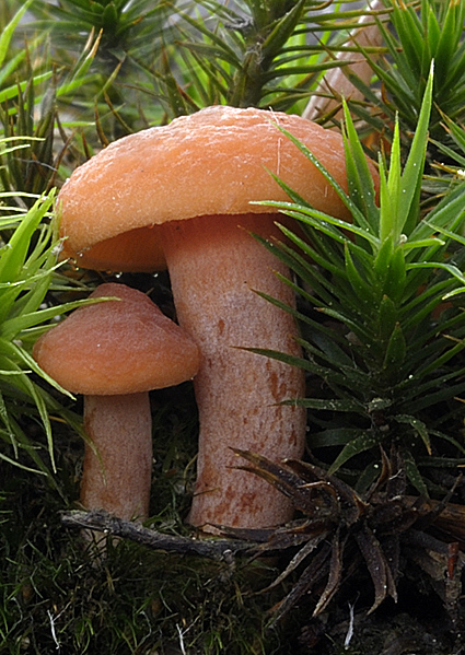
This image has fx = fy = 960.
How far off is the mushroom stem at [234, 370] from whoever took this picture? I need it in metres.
0.09 metres.
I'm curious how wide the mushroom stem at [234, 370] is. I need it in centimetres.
1 centimetre.
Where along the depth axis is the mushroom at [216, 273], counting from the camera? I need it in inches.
3 inches.
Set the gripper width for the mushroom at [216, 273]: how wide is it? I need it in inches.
1 inch.
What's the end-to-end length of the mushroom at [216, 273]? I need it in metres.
0.04 metres.
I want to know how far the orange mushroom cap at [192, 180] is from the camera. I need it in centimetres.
8 centimetres.
